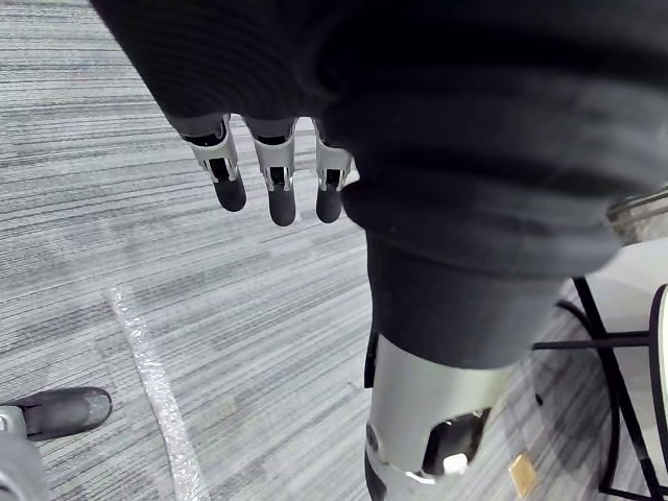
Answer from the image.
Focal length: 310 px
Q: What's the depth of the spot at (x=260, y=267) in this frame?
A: 66.4 cm
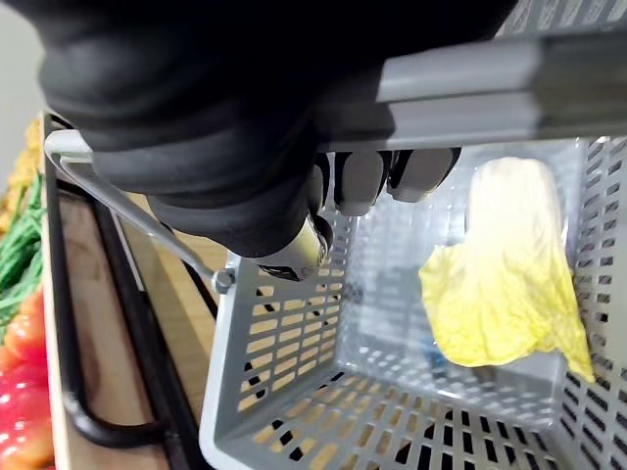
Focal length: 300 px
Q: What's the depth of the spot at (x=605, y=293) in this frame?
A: 20.6 cm
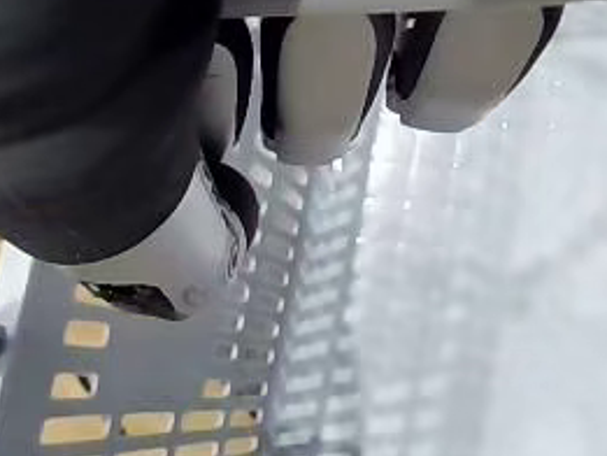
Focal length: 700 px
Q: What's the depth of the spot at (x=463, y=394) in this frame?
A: 31.8 cm
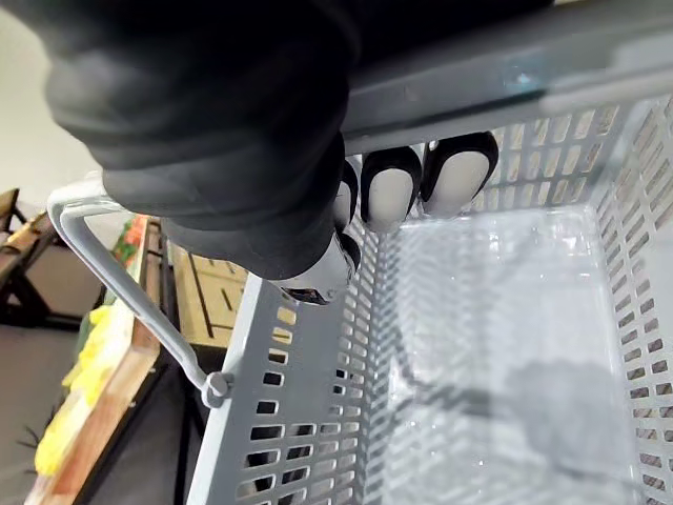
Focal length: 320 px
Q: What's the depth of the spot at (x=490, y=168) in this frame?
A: 9.1 cm
